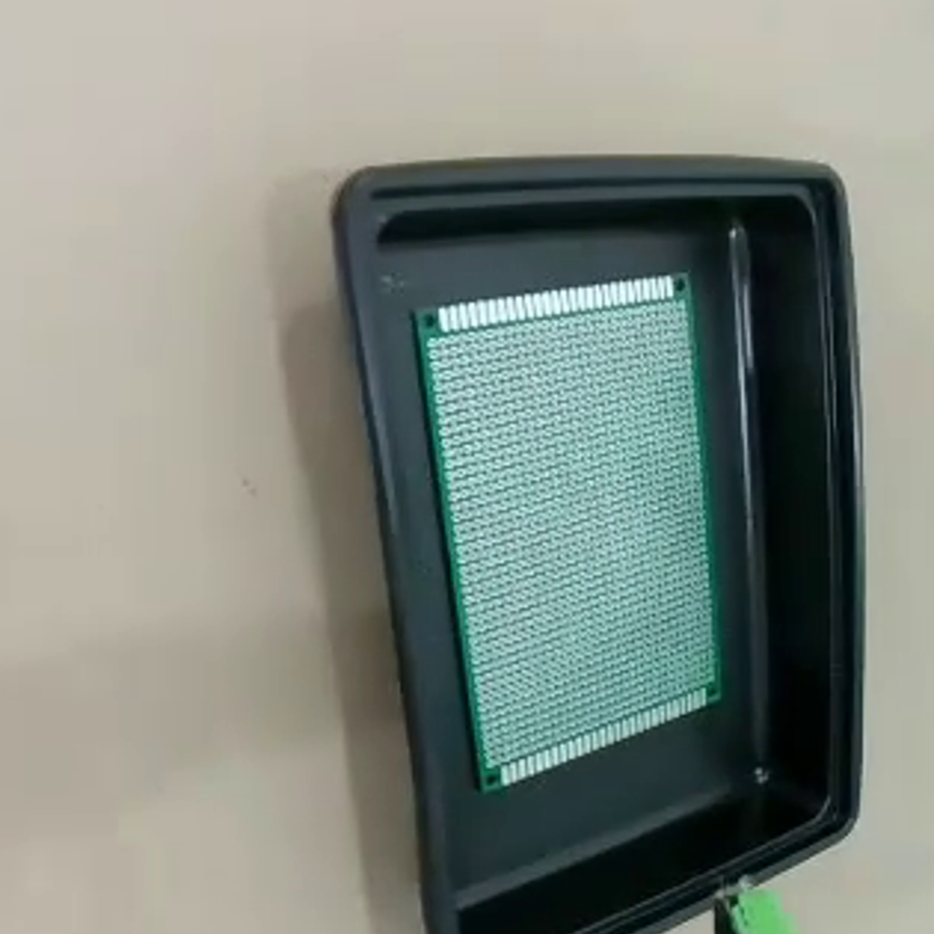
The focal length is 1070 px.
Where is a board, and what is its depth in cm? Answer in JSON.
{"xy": [570, 532], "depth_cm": 25.4}
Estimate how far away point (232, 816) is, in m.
0.229
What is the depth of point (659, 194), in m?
0.217
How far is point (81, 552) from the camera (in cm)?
20.1
